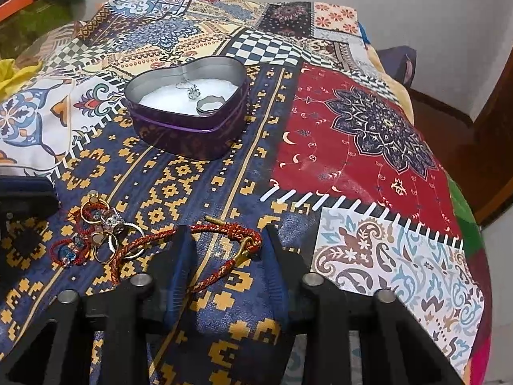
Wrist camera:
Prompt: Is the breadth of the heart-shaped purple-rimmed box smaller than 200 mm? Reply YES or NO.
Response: YES

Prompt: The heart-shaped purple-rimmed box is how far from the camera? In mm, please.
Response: 151 mm

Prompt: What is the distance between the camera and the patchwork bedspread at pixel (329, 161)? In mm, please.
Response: 154 mm

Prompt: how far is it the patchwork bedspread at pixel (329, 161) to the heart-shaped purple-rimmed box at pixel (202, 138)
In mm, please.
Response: 84 mm

